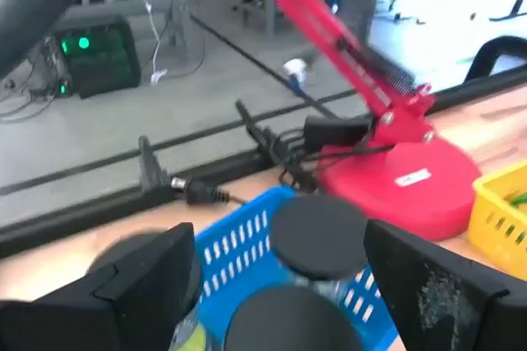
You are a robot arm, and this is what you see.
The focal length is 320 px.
Input: How far does the hand have to reach forward to get level with the yellow tray at pixel 516,234, in mm? Roughly is fine.
Output: That'd be 84 millimetres.
Input: Relative to my fingertips, how far to the side is the yellow tray at pixel 516,234, in mm? Roughly is fine.
Output: About 161 millimetres right, I think.
Input: Find the gripper-frame vertical offset from the pointing axis to the yellow tray at pixel 516,234. In mm, please. Roughly is fine.
Output: Go 49 millimetres down.
